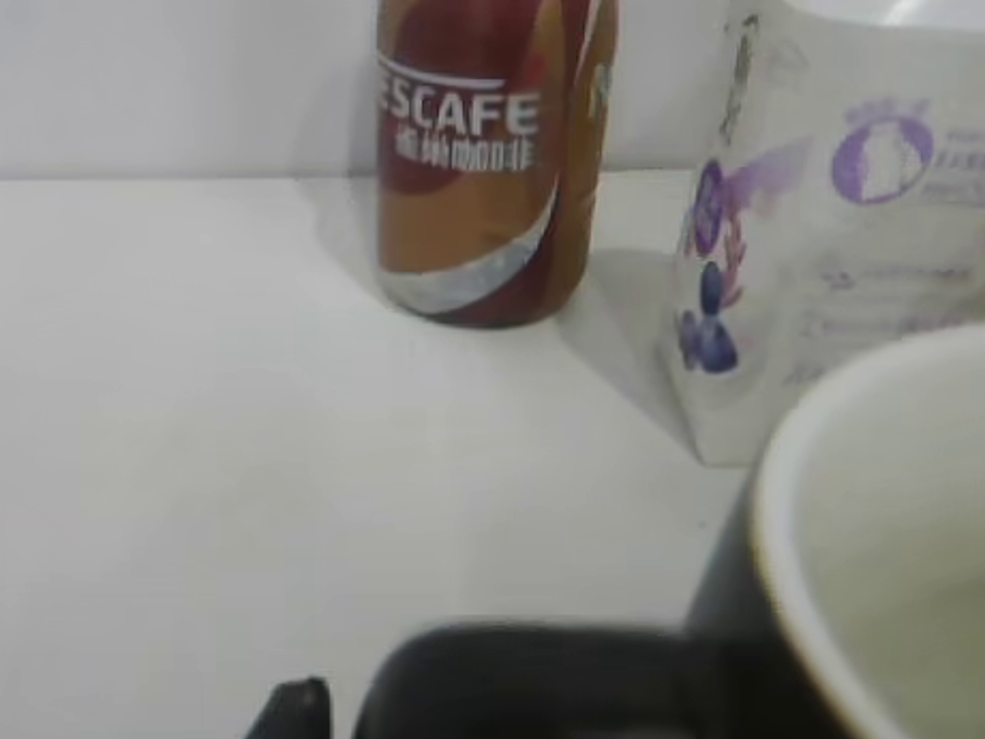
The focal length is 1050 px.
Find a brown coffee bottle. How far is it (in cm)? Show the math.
Pixel: (493, 82)
Edge pixels: (380, 162), (598, 162)
Size in pixels = 598 − 380 = 218 px
Actual size ≈ 5.3 cm
Distance = focal length × actual size / size in pixels = 1050 × 5.3 / 218 = 25.5 cm
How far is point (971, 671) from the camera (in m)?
0.13
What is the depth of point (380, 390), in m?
0.25
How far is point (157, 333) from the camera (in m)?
0.27
